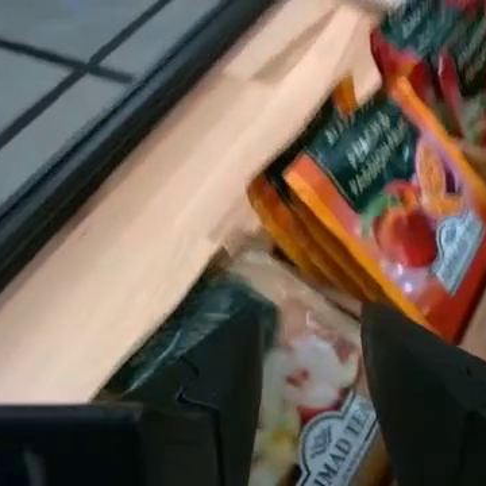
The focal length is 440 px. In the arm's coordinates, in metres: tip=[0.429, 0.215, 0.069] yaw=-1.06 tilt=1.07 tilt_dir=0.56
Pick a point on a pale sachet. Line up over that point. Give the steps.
Pale sachet: at (305, 397)
Spot straight below the gripper: (317, 352)
Offset right in the image: about -0.004 m
Offset up in the image: about -0.011 m
Image right, in the arm's axes = (cos(yaw), sin(yaw)) = (cos(-1.06), sin(-1.06)) = (0.489, -0.872)
Image up, in the arm's axes = (-sin(yaw), cos(yaw)) = (0.872, 0.489)
Move = offset right * image right + offset up * image up = -0.004 * (0.489, -0.872) + (-0.011) * (0.872, 0.489) = (-0.012, -0.002) m
New position = tip + move = (0.429, 0.215) + (-0.012, -0.002) = (0.417, 0.213) m
Length of the move = sqrt((-0.012)^2 + (-0.002)^2) = 0.012 m
Lined up before the move (within 0.02 m)? 0.012 < 0.02, so yes
